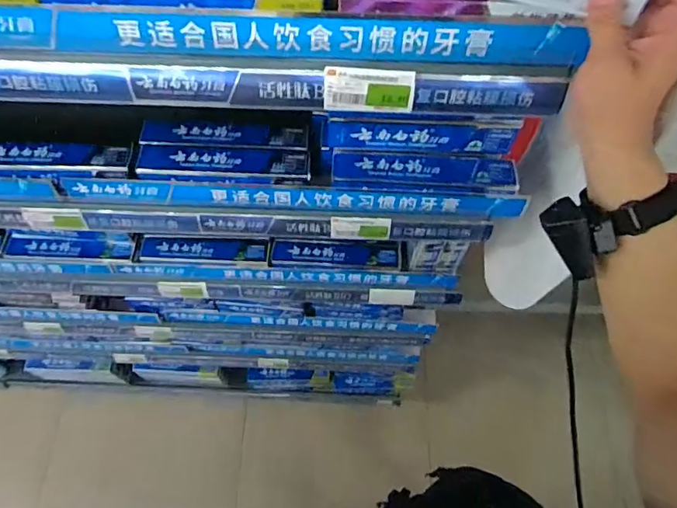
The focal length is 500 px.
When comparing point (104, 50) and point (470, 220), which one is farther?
point (470, 220)

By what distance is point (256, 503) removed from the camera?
1451 millimetres

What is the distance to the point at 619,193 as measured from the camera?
393 mm

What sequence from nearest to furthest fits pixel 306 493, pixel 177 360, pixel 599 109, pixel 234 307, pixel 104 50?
pixel 599 109
pixel 104 50
pixel 234 307
pixel 177 360
pixel 306 493

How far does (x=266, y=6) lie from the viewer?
410 mm

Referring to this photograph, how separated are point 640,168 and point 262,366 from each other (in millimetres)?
1083

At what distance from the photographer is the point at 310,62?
1.454ft

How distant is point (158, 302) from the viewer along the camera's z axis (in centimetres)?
104.5

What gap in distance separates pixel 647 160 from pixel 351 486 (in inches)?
51.00

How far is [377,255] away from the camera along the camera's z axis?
0.829m

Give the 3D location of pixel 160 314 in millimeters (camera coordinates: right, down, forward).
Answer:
(-378, 128, 1062)

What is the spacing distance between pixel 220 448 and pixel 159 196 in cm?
107.4

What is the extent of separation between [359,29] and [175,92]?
0.578ft

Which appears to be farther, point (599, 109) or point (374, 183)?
point (374, 183)

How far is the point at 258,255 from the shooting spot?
832mm

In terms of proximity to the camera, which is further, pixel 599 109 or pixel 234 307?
pixel 234 307

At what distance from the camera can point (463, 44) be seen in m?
0.431

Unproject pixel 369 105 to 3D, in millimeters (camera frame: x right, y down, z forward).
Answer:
(29, -138, 465)

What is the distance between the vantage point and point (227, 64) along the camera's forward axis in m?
0.443

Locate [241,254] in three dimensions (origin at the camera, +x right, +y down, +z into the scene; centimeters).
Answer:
(-16.1, 0.1, 83.6)

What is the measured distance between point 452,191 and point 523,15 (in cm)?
24.7

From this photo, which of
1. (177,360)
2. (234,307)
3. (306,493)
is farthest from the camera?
(306,493)

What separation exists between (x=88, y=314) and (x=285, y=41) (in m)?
0.852
